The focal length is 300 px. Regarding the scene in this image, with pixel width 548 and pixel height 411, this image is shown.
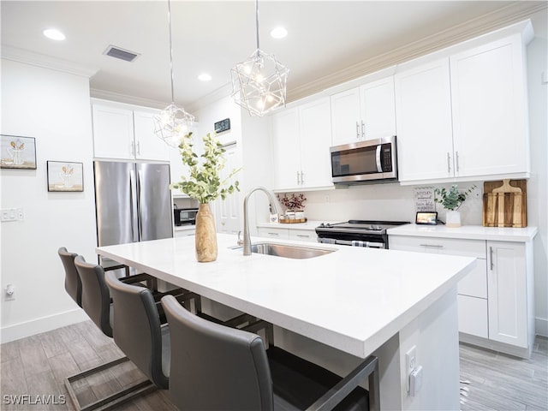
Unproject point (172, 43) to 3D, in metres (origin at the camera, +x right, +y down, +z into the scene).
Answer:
(-0.96, -1.54, 2.82)

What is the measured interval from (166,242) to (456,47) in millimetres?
2896

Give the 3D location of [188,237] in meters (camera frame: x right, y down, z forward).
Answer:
(-0.77, 0.29, 2.69)

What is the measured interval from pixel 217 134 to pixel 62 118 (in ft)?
5.96

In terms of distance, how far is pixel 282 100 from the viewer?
5.67ft

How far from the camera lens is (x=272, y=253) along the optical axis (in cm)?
222

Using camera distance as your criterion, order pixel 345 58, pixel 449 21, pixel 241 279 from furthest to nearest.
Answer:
1. pixel 345 58
2. pixel 449 21
3. pixel 241 279

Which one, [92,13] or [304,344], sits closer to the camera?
[304,344]

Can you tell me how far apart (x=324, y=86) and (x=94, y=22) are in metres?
2.57

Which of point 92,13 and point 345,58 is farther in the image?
point 345,58

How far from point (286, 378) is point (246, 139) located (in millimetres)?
3233

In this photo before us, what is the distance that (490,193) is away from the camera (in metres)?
2.57

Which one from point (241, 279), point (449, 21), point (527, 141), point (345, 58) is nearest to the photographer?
point (241, 279)

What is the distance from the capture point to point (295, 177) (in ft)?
12.8

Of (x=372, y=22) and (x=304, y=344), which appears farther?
(x=372, y=22)

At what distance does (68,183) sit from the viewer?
315cm

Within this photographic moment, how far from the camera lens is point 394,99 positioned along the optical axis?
115 inches

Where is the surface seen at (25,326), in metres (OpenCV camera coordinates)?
(-2.40, 1.17, 2.88)

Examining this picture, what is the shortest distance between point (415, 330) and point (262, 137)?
346cm

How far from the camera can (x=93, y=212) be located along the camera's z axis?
3.33 m

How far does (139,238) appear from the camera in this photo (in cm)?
363

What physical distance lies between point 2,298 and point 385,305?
138 inches

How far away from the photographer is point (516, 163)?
2.26m
